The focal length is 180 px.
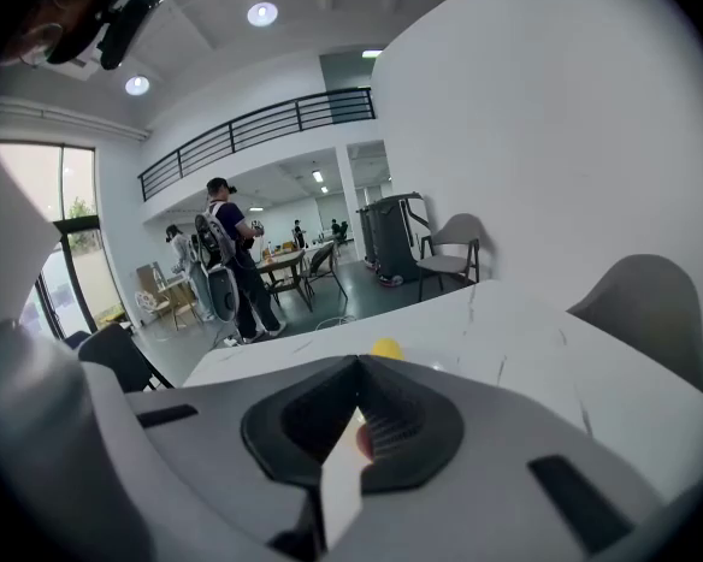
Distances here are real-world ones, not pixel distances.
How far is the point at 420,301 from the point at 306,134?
11.859 feet

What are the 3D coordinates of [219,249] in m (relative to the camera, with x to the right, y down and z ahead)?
(-1.105, -0.250, 1.335)

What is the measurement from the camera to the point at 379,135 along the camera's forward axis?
2911mm

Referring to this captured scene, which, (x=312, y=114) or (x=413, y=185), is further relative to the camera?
(x=312, y=114)

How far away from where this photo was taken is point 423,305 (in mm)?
366

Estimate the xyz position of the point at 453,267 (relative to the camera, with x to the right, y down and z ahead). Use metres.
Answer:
(0.774, -0.095, 1.276)

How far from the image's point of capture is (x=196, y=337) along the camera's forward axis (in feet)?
6.74

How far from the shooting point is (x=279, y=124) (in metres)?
2.87

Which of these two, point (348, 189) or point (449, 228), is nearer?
point (449, 228)

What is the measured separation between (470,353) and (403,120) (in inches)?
115.14

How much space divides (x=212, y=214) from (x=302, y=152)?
2596mm

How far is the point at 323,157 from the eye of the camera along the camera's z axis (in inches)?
135.81

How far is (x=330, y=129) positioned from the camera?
2863mm

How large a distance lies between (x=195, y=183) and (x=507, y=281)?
554.5 cm

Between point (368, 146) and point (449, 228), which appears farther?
point (368, 146)

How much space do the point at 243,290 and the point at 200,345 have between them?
1.18m

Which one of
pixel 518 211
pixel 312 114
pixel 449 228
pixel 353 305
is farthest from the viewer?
pixel 312 114

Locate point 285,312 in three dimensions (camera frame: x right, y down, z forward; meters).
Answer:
(-0.834, 0.402, 2.253)

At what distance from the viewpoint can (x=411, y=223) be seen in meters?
1.99

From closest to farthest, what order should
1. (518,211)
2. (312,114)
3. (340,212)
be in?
(518,211), (312,114), (340,212)

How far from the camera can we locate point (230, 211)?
131.7 centimetres

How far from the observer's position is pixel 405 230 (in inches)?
79.11

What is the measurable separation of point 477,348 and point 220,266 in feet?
5.58
